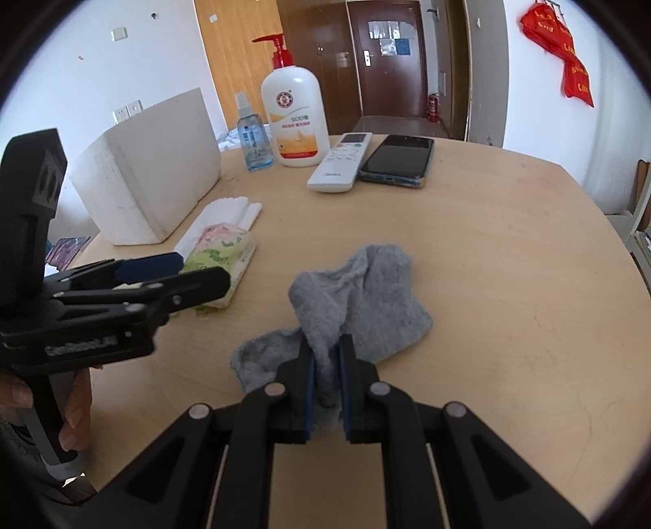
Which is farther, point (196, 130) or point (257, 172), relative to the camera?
point (257, 172)

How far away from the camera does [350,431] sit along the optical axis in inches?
2.49

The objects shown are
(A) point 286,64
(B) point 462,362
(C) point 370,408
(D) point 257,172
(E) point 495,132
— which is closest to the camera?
(C) point 370,408

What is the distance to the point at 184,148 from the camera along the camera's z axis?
10.30 inches

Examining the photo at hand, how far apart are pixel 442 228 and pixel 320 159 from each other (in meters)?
0.198

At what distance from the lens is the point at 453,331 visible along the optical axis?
13.7cm

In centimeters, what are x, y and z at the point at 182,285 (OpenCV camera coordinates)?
(-7.2, 0.4, 11.0)

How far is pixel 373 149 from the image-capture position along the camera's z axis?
1.050 feet

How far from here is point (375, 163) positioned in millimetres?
276

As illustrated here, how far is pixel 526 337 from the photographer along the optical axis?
4.78 inches

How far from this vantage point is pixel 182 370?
145 mm

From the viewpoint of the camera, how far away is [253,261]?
207mm

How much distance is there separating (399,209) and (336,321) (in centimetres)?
15.3

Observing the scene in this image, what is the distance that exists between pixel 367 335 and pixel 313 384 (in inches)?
1.88

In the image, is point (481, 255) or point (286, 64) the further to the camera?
point (286, 64)

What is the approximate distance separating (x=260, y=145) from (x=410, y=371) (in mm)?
352

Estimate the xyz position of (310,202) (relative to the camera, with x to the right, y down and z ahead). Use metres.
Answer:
(-0.017, -0.079, 0.256)
